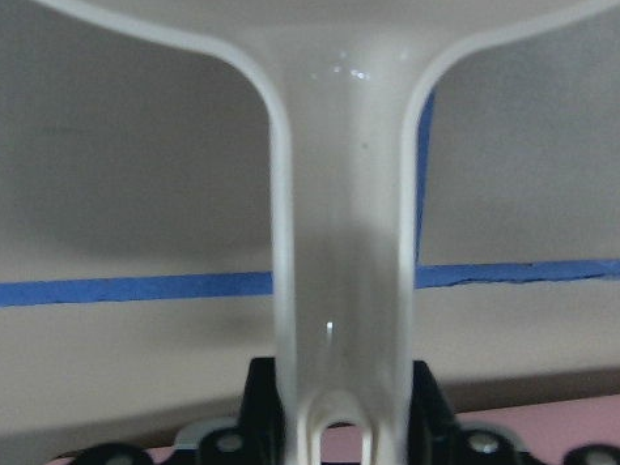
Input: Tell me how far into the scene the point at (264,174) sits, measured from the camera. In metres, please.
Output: Maybe 0.195 meters.
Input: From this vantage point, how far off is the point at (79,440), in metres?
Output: That's 0.222 meters.
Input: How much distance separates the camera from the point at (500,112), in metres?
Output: I'd say 0.198 meters.
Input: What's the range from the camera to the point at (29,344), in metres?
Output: Around 0.206 meters.
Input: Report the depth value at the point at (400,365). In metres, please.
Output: The camera is 0.137 meters from the point at (400,365).
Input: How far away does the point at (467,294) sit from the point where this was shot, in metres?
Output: Looks like 0.220 meters.
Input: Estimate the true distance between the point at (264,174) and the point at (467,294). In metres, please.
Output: roughly 0.086 meters
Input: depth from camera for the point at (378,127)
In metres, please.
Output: 0.139 meters from the camera.
